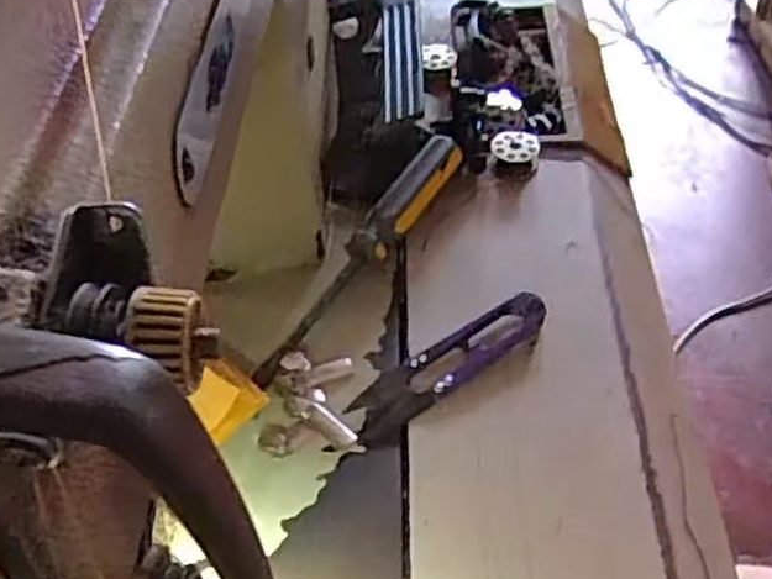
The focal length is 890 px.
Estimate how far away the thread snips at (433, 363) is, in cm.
38.1
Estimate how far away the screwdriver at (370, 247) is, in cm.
41.3
